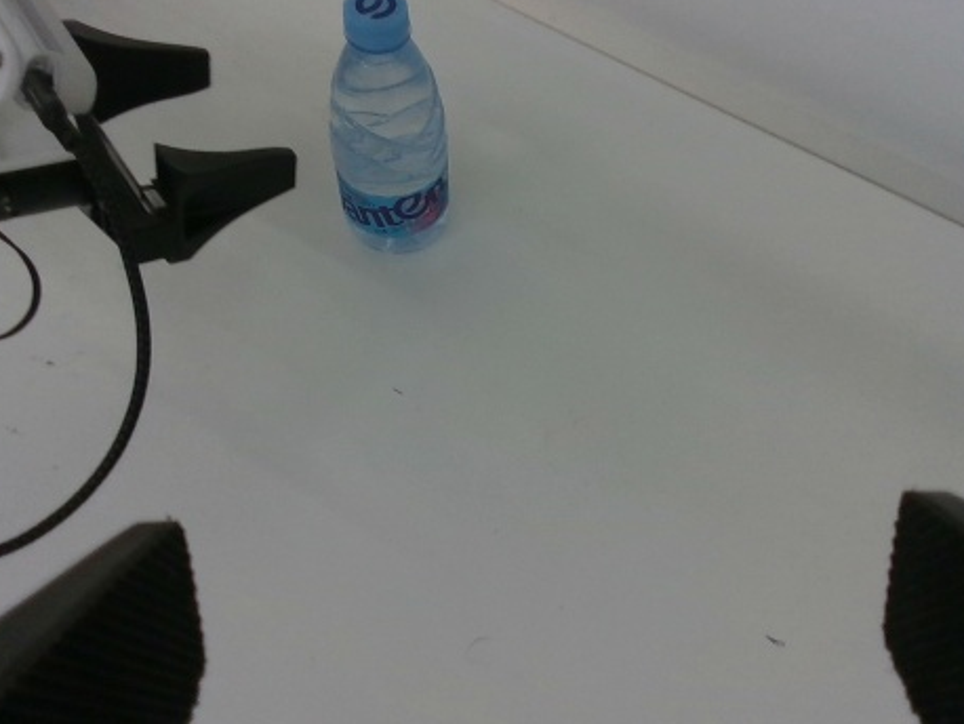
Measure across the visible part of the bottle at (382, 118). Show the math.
Physical span ≈ 6.2 cm
Edge pixels: (331, 118), (443, 118)
Span in the image = 443 − 331 = 112 px
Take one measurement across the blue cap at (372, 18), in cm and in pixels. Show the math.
Physical span ≈ 3.2 cm
Edge pixels: (344, 18), (407, 18)
Span in the image = 407 − 344 = 63 px
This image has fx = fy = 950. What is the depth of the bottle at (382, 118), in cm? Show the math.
Distance = focal length × physical span ÷ span in the image = 950 × 6.2 ÷ 112 = 52.6 cm
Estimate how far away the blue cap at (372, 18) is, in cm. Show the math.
Distance = focal length × physical span ÷ span in the image = 950 × 3.2 ÷ 63 = 48.3 cm
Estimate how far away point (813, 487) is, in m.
0.532
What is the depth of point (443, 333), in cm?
56.5
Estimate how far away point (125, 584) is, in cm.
10.2
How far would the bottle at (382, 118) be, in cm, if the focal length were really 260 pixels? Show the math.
Distance = focal length × physical span ÷ span in the image = 260 × 6.2 ÷ 112 = 14.4 cm
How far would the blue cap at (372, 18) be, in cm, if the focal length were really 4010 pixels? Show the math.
Distance = focal length × physical span ÷ span in the image = 4010 × 3.2 ÷ 63 = 203.7 cm
